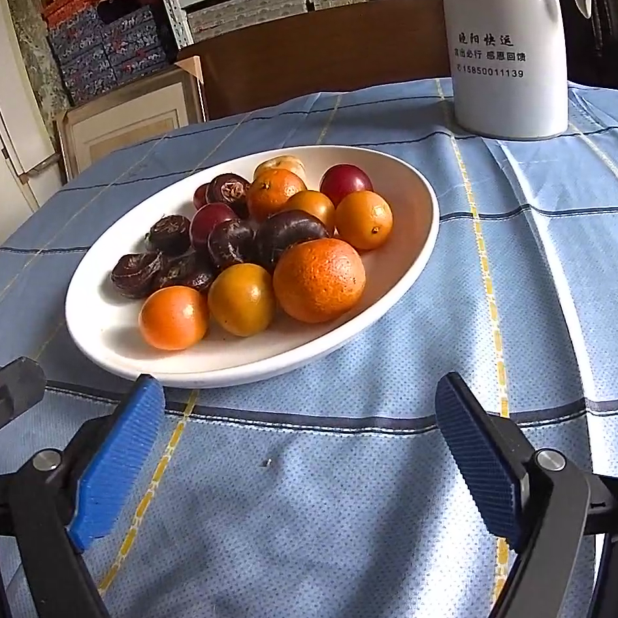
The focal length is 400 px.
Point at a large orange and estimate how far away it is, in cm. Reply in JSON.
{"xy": [320, 279], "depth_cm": 18.7}
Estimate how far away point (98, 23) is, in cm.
116.0
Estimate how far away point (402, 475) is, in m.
0.143
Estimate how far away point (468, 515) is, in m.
0.120
